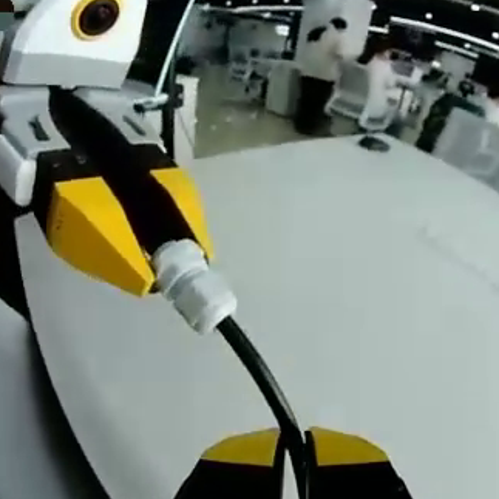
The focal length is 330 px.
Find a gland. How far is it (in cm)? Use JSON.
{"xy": [193, 283], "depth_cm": 10.4}
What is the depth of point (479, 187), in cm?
86.5
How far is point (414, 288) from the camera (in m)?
0.427
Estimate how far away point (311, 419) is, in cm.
26.3
